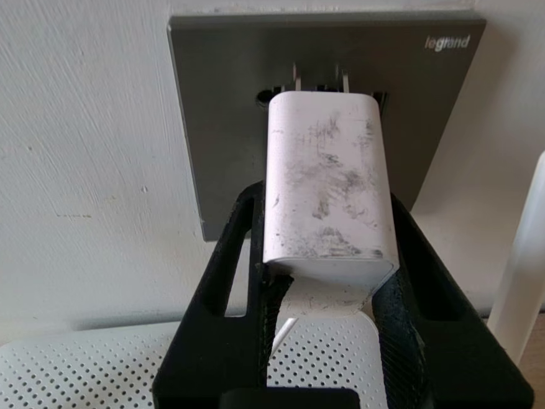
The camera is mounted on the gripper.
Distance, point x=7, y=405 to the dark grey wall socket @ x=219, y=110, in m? ~0.181 metres
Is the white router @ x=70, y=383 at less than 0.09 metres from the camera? no
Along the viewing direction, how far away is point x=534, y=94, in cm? ~14.3 centimetres
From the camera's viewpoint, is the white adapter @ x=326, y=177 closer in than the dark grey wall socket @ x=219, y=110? yes
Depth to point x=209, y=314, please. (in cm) ~8.0 centimetres
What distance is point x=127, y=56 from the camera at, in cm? ~12.2 centimetres
